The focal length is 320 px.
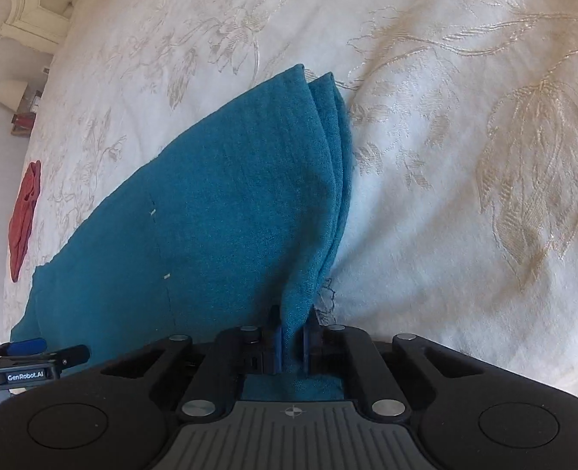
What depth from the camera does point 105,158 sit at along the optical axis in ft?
1.110

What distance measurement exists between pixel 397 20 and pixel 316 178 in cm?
9.6

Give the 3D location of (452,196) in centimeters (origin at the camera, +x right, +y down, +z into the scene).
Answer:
(5.8, -1.4, 10.2)

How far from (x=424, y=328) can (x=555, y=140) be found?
0.263ft

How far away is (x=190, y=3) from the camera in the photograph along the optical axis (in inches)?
11.45

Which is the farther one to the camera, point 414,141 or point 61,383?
point 414,141

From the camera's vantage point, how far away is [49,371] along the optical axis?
220mm

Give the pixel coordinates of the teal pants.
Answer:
(230,228)

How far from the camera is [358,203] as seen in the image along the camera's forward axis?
12.6 cm

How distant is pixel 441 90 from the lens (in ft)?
0.356

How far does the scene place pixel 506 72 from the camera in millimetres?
88

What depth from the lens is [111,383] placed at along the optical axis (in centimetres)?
5.9

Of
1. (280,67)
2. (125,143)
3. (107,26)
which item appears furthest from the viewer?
(107,26)

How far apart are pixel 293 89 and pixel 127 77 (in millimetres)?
337

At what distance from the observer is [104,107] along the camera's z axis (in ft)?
1.277

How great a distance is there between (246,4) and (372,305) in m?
0.248

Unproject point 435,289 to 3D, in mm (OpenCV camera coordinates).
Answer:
(51, 19, 102)

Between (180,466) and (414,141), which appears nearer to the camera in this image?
(180,466)
